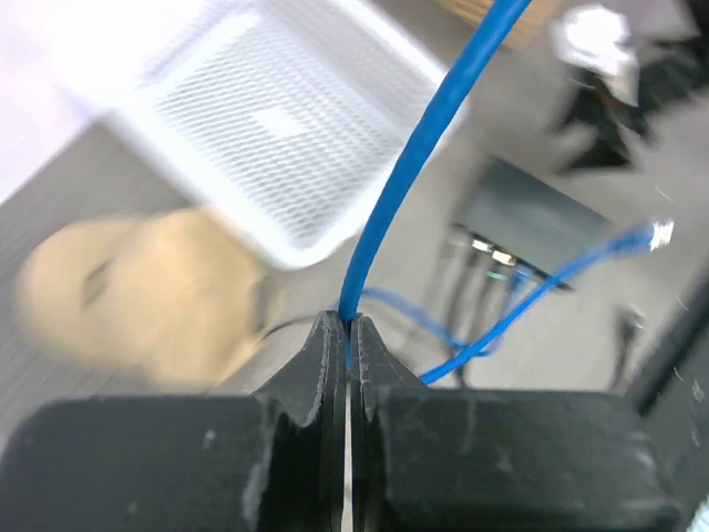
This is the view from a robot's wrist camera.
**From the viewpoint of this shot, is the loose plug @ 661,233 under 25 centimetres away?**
no

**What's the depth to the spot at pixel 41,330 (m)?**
0.474 metres

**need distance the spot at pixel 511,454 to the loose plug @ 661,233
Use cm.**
64.8 centimetres

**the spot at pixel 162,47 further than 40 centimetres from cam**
yes

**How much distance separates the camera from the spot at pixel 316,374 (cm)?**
9.0 centimetres

